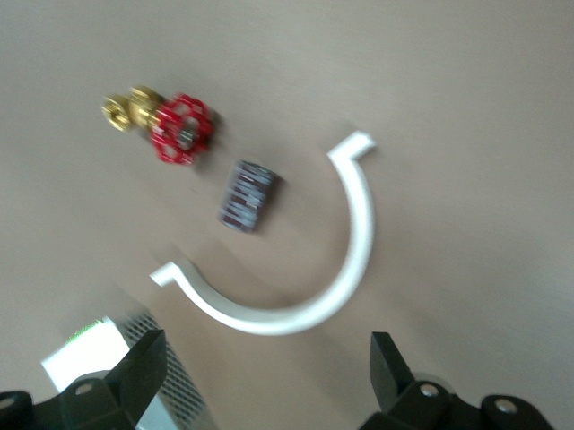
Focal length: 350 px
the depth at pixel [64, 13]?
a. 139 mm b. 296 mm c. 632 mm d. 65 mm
b. 296 mm
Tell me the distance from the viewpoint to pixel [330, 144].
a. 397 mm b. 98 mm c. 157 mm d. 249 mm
d. 249 mm
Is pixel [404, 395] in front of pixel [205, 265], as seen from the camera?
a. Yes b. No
a. Yes
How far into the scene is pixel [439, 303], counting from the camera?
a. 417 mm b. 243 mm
b. 243 mm
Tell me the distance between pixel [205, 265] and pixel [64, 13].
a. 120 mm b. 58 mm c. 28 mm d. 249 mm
d. 249 mm
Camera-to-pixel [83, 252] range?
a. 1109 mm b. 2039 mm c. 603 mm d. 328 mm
d. 328 mm
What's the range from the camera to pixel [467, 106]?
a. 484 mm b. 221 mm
b. 221 mm
